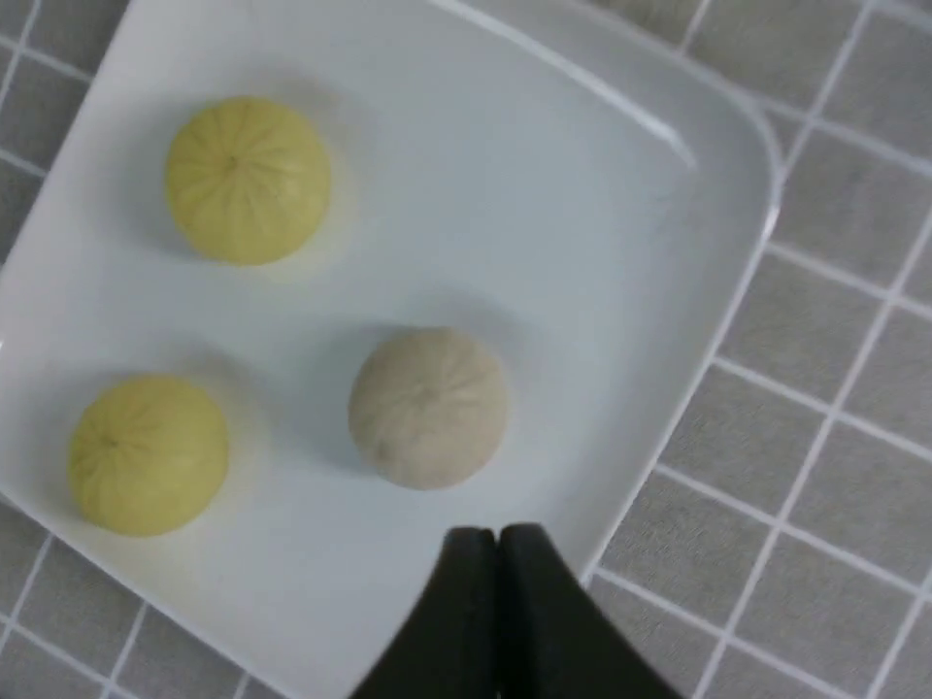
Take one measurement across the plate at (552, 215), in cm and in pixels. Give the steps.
True size: about 24.6 cm
Edge pixels: (57, 160), (652, 458)
Size in the image = sqrt((652 - 57)^2 + (458 - 160)^2) = 665 px
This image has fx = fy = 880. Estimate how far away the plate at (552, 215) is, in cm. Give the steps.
Depth = focal length * true size / size in the image = 880 * 24.6 / 665 = 32.6 cm
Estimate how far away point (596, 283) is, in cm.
30.4
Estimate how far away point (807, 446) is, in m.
0.294
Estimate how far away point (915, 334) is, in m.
0.287
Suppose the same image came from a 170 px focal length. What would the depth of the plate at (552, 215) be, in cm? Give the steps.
Depth = focal length * true size / size in the image = 170 * 24.6 / 665 = 6.3 cm
